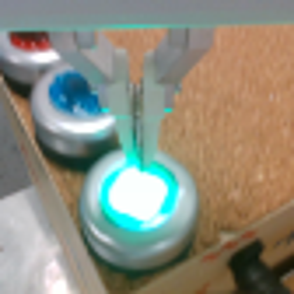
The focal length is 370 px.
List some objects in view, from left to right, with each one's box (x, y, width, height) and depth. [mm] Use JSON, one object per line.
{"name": "blue silver button light", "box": [80, 150, 120, 120], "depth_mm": 191}
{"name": "glowing green button light", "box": [102, 164, 76, 67], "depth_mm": 197}
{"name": "black plastic part", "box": [228, 242, 62, 52], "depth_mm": 273}

